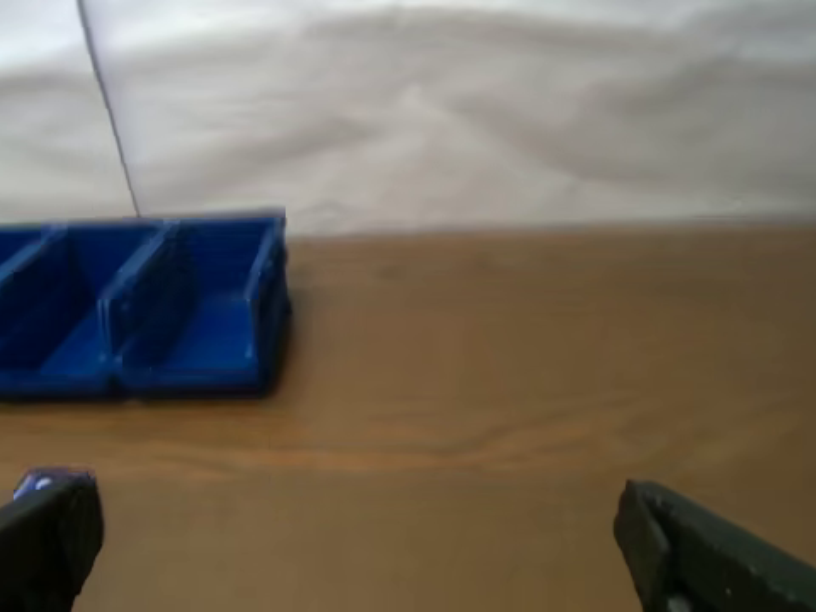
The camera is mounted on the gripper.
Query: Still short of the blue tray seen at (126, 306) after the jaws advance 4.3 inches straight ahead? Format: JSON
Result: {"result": true}
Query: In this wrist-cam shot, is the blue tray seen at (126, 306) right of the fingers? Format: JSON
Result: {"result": false}
